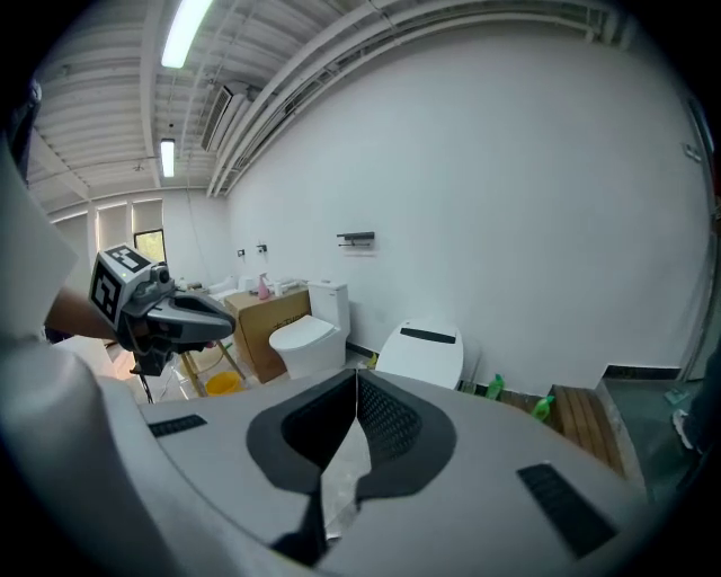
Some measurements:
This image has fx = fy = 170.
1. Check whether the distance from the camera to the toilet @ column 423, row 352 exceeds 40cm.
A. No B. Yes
B
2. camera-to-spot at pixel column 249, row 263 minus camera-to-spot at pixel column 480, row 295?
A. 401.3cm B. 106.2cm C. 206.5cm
C
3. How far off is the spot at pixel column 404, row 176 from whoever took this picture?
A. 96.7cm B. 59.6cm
A
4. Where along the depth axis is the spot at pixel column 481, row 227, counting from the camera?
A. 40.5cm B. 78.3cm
B
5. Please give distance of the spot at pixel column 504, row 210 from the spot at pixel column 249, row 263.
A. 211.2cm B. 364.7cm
B
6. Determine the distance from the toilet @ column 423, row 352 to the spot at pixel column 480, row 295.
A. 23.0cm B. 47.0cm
B
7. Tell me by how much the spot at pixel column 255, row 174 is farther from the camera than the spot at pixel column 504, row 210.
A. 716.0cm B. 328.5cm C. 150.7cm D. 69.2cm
C
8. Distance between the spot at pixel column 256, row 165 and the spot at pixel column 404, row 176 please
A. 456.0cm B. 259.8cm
B
